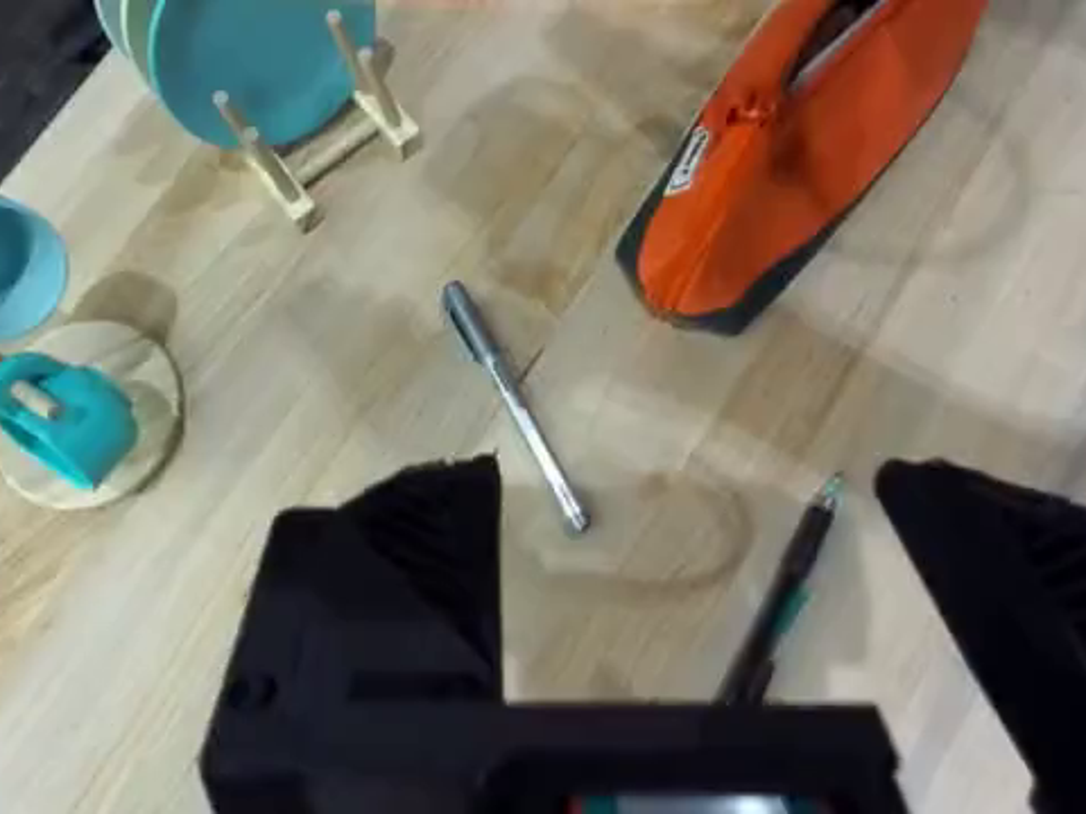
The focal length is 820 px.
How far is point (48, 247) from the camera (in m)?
0.332
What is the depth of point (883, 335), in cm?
40.3
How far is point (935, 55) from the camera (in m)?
0.371
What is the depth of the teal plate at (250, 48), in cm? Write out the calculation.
Actual size ≈ 10.0 cm
Edges: (150, 73), (347, 73)
Apparent size = 347 - 150 = 197 px
Distance from the camera = focal length · actual size / apparent size = 820 · 10.0 / 197 = 41.6 cm
